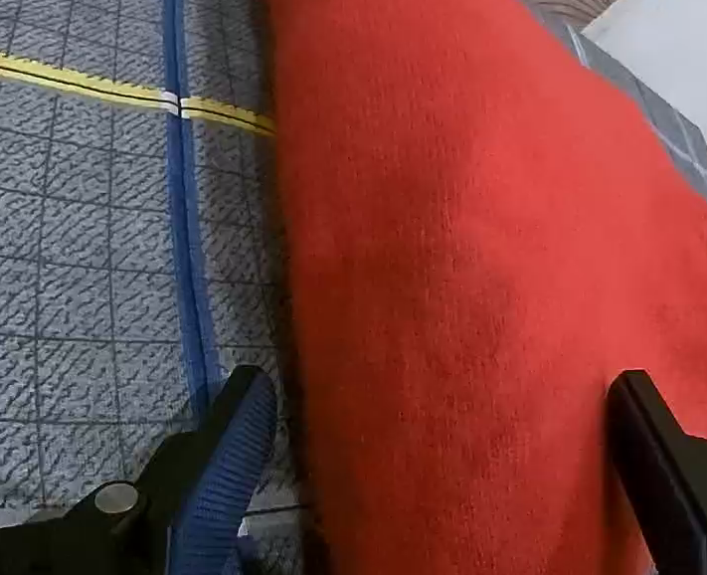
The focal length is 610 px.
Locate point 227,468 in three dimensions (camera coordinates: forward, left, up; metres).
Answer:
(0.097, 0.021, -0.030)

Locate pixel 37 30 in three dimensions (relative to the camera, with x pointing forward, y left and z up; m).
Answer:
(0.143, 0.090, 0.067)

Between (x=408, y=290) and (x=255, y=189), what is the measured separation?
0.073 meters

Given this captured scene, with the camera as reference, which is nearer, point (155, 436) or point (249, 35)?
point (155, 436)

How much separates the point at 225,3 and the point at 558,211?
147 millimetres

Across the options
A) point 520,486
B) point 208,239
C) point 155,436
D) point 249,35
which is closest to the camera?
point 520,486

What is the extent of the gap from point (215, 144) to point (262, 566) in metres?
0.110

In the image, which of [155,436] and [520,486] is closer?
[520,486]

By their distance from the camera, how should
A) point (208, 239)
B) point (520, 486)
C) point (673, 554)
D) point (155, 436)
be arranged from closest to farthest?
point (673, 554) < point (520, 486) < point (155, 436) < point (208, 239)

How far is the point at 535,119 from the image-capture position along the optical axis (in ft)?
0.454

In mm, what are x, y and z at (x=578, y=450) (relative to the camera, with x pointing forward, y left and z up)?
(100, -38, -29)

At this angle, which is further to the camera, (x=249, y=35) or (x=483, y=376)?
(x=249, y=35)

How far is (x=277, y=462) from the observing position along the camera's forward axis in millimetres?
129

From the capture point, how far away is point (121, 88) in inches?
6.08

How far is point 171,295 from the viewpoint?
135 millimetres

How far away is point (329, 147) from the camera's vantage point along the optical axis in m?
0.133

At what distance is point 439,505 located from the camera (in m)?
0.094

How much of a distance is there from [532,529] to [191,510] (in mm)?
53

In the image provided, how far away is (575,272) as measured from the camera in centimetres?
12.3

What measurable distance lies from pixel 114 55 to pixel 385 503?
139mm

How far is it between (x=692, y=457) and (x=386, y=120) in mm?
91

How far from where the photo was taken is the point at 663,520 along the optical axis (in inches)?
3.14

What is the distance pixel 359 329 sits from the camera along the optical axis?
113 mm
